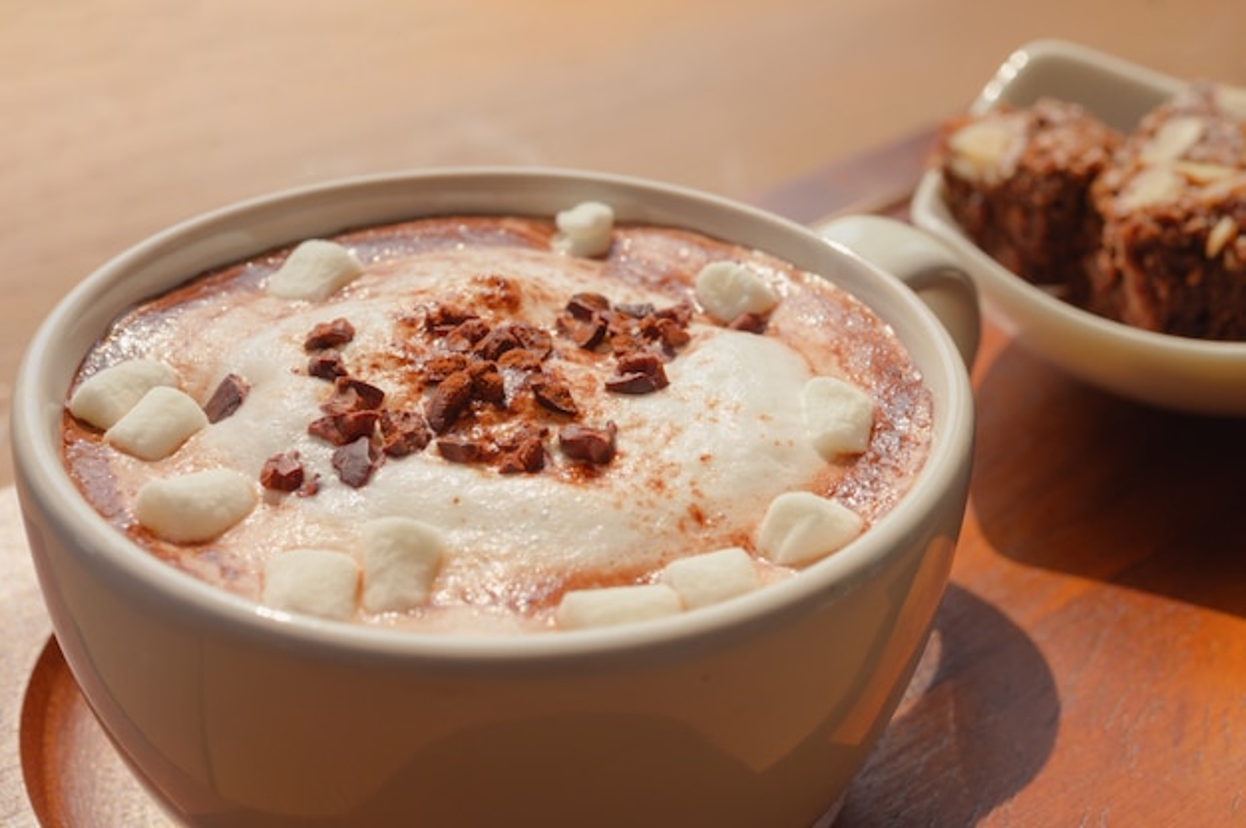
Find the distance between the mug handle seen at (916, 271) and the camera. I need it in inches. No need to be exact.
11 in
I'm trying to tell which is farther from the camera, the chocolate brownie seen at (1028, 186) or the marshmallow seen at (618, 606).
The chocolate brownie
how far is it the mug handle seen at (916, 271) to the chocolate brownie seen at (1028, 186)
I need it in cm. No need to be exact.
9 cm
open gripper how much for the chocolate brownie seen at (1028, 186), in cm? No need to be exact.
3 cm
